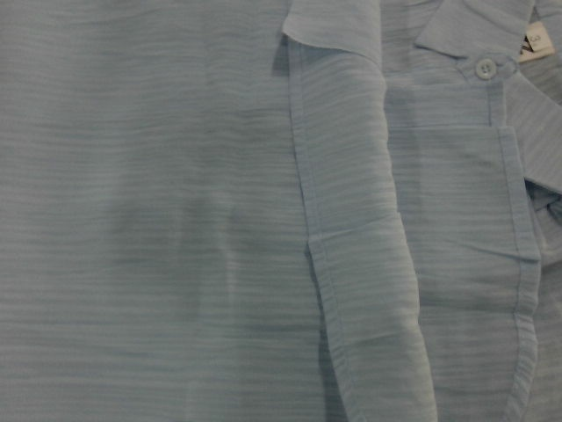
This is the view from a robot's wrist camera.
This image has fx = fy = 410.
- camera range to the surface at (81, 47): 27.7 centimetres
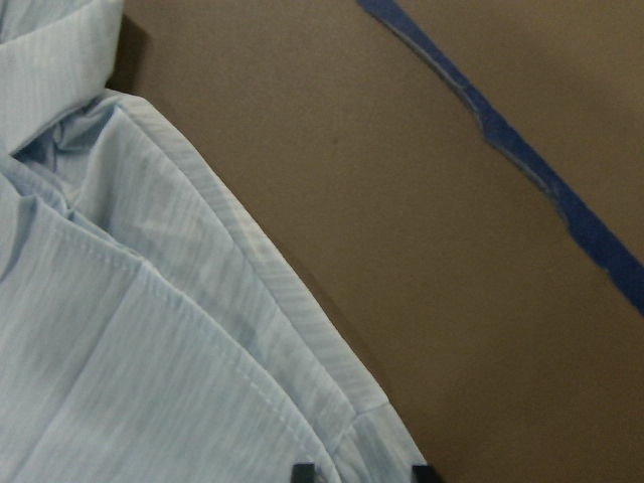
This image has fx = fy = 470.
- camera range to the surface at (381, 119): 16.5 centimetres
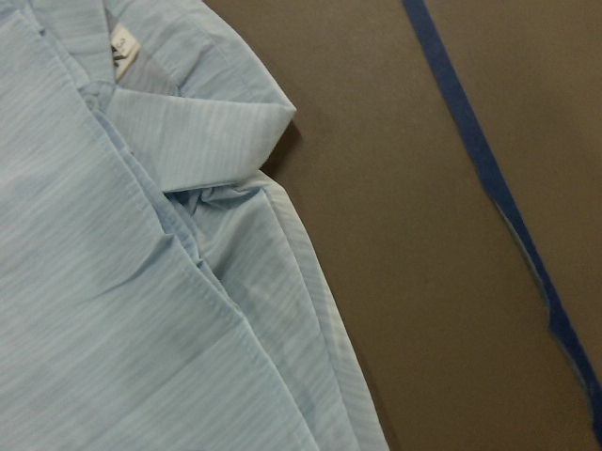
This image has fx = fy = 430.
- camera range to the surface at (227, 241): 21.3 centimetres
